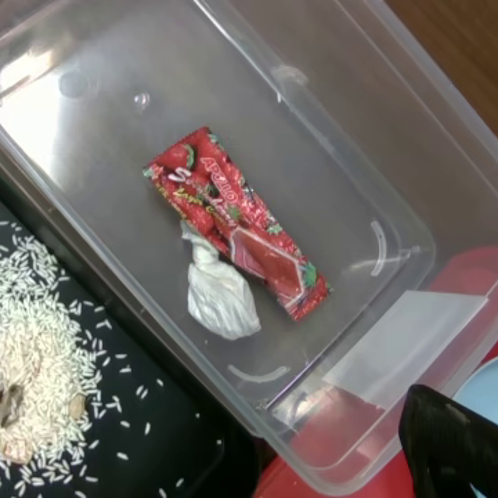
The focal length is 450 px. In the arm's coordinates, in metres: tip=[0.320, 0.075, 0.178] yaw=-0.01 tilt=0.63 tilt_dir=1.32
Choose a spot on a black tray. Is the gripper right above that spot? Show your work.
Black tray: pixel (201, 448)
Where the gripper would land: (131, 348)
Offset right in the picture: about 0.046 m
Offset up in the picture: about -0.062 m
Picture right, in the arm's axes = (cos(yaw), sin(yaw)) = (cos(-0.01), sin(-0.01)) = (1.000, -0.010)
Picture up, in the arm's axes = (-sin(yaw), cos(yaw)) = (0.010, 1.000)
Move = offset right * picture right + offset up * picture up = 0.046 * (1.000, -0.010) + (-0.062) * (0.010, 1.000) = (0.045, -0.062) m
Goal = tip + move = (0.320, 0.075) + (0.045, -0.062) = (0.365, 0.013) m
Distance to move = sqrt(0.045^2 + (-0.062)^2) = 0.077 m
Lined up (within 0.02 m)? 0.077 >= 0.02, so no
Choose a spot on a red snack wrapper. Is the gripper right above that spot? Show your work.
Red snack wrapper: pixel (197, 179)
Where the gripper would land: (131, 348)
Offset right in the picture: about 0.036 m
Offset up in the picture: about 0.104 m
Picture right, in the arm's axes = (cos(yaw), sin(yaw)) = (cos(-0.01), sin(-0.01)) = (1.000, -0.010)
Picture up, in the arm's axes = (-sin(yaw), cos(yaw)) = (0.010, 1.000)
Move = offset right * picture right + offset up * picture up = 0.036 * (1.000, -0.010) + 0.104 * (0.010, 1.000) = (0.037, 0.104) m
Goal = tip + move = (0.320, 0.075) + (0.037, 0.104) = (0.357, 0.179) m
Distance to move = sqrt(0.037^2 + 0.104^2) = 0.110 m
Lined up (within 0.02 m)? 0.110 >= 0.02, so no
